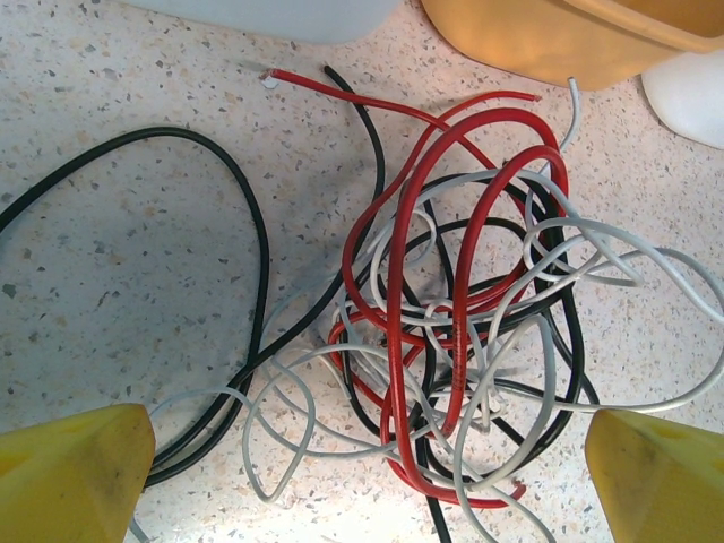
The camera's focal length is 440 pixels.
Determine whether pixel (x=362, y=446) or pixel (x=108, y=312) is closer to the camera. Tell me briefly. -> Pixel (x=108, y=312) is the nearer one.
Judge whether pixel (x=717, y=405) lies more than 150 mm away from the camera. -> yes
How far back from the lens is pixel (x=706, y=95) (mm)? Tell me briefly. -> Somewhere near 245 mm.
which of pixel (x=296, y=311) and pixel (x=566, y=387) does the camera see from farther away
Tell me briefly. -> Pixel (x=566, y=387), it's more distant.
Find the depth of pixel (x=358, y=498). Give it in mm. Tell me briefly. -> About 167 mm.
